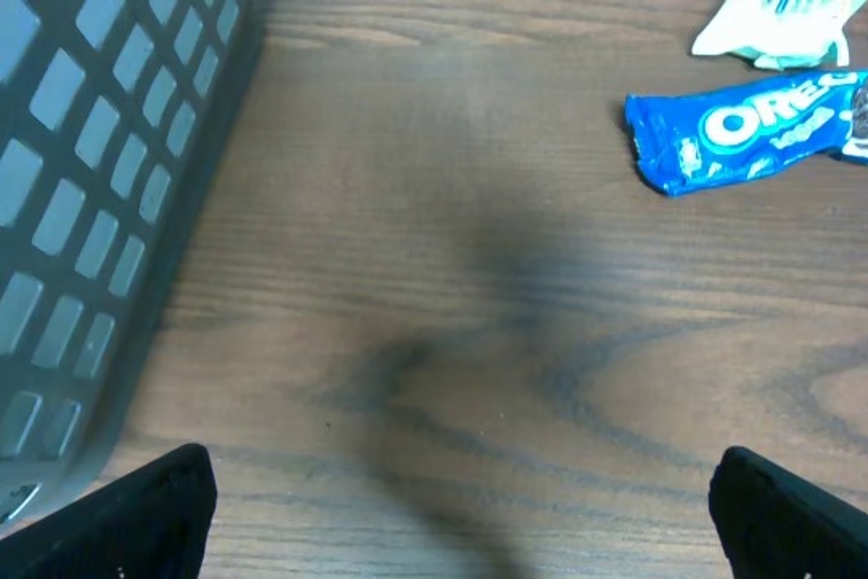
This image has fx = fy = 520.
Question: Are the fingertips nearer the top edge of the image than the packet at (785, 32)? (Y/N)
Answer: N

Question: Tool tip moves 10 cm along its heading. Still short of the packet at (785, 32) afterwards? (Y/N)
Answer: Y

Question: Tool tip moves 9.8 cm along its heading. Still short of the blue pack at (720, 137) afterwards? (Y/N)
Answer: Y

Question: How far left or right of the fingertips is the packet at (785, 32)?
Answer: 18.1 cm to the right

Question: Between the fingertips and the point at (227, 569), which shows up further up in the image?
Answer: the fingertips

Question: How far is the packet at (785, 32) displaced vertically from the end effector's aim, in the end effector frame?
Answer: 7.4 cm up

